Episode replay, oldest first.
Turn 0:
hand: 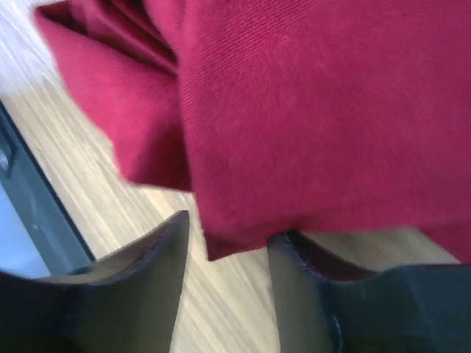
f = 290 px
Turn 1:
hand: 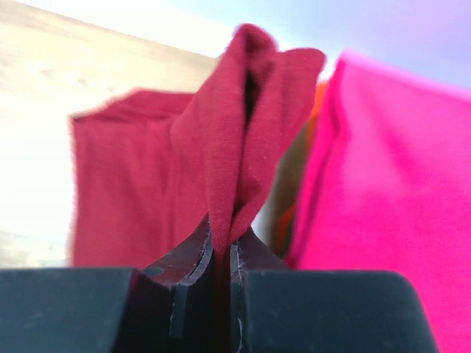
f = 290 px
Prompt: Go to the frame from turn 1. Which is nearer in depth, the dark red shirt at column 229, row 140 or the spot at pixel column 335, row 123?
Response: The dark red shirt at column 229, row 140

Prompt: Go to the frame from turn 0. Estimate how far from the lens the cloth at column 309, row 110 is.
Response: 7.8 centimeters

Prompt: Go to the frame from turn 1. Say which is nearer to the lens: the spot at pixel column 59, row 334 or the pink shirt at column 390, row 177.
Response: The spot at pixel column 59, row 334

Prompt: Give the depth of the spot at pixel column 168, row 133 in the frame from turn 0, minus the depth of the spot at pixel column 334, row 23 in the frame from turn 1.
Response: -16.0 centimeters

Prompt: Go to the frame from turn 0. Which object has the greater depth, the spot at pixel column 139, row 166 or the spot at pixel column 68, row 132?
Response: The spot at pixel column 68, row 132

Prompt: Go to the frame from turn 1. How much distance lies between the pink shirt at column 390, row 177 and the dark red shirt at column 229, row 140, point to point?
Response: 15.8 centimeters

